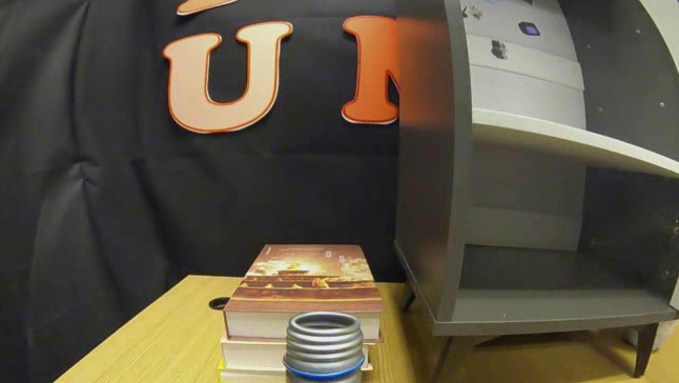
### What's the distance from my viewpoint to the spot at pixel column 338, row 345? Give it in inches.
3.6 inches

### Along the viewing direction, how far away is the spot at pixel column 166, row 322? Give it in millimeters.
436 millimeters

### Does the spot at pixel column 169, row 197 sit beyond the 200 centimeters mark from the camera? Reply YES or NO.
NO

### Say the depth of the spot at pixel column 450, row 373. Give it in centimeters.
27.7 centimeters

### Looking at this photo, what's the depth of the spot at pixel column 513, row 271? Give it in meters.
0.368 meters

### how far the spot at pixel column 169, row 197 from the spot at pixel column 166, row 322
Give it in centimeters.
41.3 centimeters

